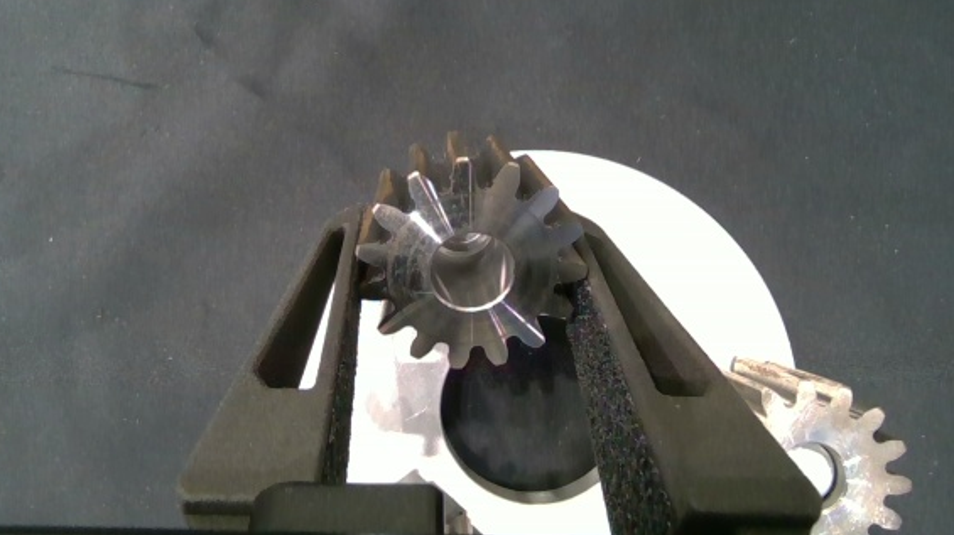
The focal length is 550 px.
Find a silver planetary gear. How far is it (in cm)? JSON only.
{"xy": [493, 286], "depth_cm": 10.0}
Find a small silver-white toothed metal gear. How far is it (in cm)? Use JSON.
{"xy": [802, 404], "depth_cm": 12.5}
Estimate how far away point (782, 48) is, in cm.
15.3
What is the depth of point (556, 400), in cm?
15.3
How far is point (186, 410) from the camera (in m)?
0.156
